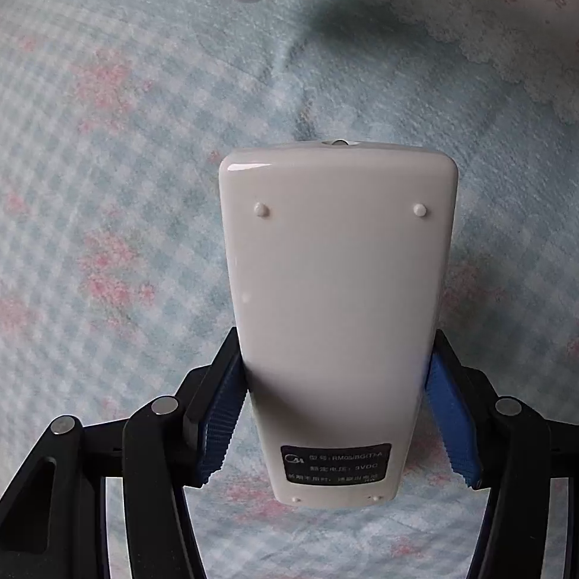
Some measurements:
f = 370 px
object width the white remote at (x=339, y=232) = 52 millimetres
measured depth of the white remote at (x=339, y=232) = 83 millimetres
